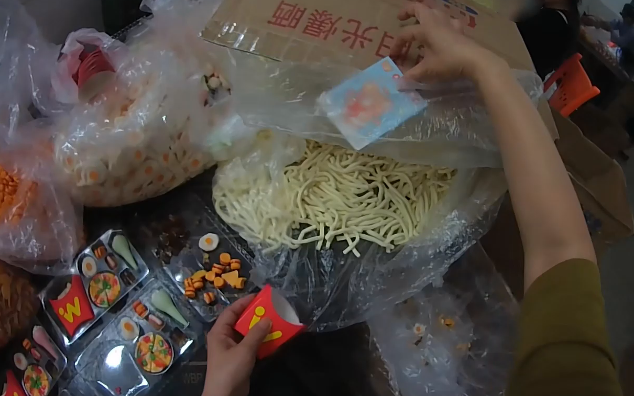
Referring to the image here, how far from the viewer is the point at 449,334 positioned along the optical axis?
712mm

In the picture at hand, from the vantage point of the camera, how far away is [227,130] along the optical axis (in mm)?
483

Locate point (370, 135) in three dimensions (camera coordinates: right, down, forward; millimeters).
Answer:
(64, -75, 376)

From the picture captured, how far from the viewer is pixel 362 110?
0.389 meters

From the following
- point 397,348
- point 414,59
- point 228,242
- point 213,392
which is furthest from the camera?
point 397,348

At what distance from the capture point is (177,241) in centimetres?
46.8

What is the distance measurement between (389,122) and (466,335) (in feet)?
2.171

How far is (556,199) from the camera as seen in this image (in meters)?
0.240

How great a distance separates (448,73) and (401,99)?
0.235 ft

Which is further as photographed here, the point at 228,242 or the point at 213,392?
the point at 228,242

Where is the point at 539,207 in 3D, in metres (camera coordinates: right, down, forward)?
(0.211, 0.004, 0.253)

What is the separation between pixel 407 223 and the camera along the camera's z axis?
53.3 cm

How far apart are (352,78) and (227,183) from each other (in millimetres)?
263

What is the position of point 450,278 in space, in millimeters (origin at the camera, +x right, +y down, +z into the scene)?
(367, 218, 810)

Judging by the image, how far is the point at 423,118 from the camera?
0.364 m

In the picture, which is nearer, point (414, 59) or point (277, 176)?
point (414, 59)

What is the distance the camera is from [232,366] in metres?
0.304

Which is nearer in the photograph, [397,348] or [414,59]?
[414,59]

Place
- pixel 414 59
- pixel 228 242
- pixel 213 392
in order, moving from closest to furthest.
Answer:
pixel 213 392 → pixel 414 59 → pixel 228 242

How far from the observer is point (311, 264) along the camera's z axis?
1.573ft

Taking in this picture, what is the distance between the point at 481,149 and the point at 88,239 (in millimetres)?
616

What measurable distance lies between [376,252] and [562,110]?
3.208 feet

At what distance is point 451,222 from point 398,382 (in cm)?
34.2
